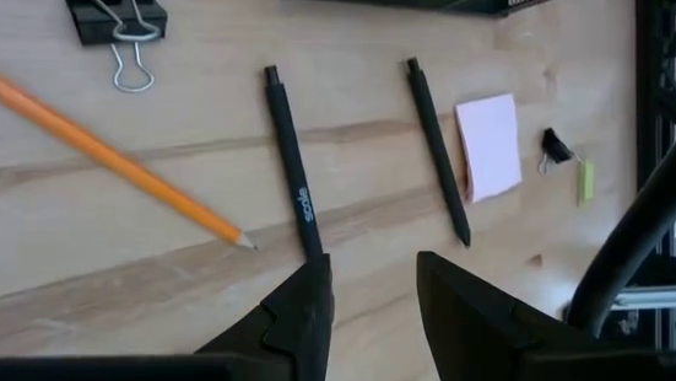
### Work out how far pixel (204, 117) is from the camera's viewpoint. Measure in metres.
Approximately 0.188 m.

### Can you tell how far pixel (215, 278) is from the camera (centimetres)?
Somewhere near 19.5 cm.

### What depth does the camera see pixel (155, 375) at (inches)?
Roughly 1.4 in from the viewpoint.

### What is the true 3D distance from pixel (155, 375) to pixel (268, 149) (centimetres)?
Around 17.9 cm.

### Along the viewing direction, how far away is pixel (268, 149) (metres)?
0.208 m or so.

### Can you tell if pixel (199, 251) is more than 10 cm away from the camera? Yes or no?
yes

